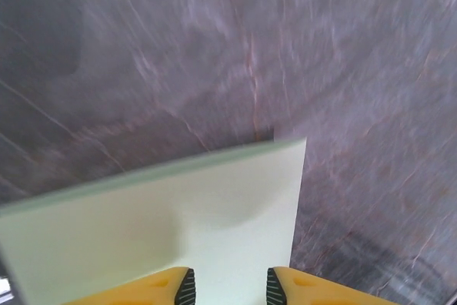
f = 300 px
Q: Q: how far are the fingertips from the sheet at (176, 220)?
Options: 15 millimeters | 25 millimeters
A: 25 millimeters
